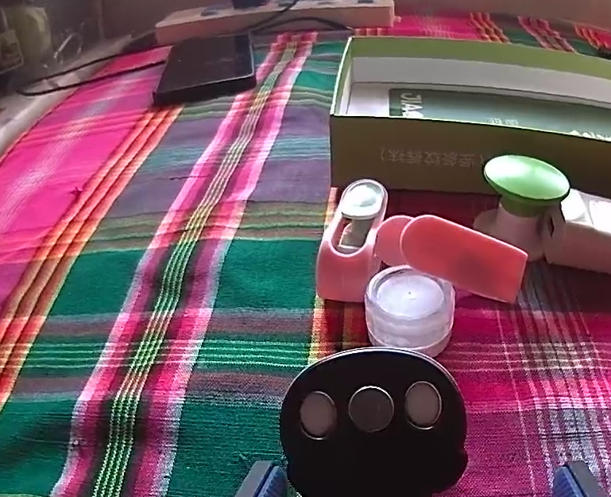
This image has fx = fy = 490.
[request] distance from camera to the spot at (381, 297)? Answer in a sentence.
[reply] It's 14.5 cm away.
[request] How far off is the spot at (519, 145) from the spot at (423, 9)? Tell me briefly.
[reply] Best guess: 44.3 cm.
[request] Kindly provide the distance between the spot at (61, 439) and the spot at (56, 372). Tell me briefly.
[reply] About 2.9 cm apart.
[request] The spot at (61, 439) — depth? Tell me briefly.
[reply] Close to 13.6 cm.
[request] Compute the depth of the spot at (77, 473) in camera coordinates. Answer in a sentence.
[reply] I'd say 12.6 cm.
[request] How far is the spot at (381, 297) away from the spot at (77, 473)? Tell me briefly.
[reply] About 10.8 cm, straight-line.
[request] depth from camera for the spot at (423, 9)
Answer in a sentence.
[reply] The camera is 55.0 cm from the spot at (423, 9).
